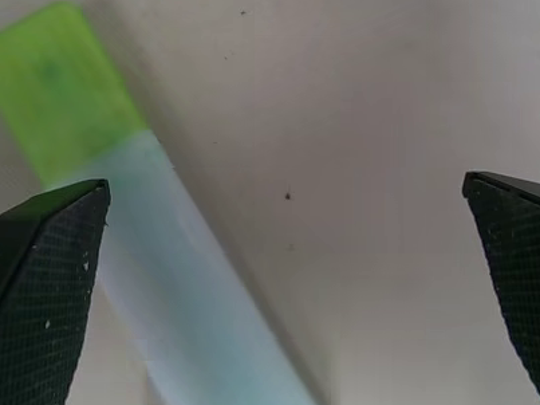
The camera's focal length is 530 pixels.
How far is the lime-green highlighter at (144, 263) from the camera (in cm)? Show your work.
Physical span ≈ 2.4 cm
Endpoints: (105, 288), (207, 226)
Apparent span = √((207 - 105)² + (288 - 226)²) = 119 px
Depth = focal length × physical span / apparent span = 530 × 2.4 / 119 = 10.7 cm
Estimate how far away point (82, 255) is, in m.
0.087
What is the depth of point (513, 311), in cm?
8.5
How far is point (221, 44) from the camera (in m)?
0.129
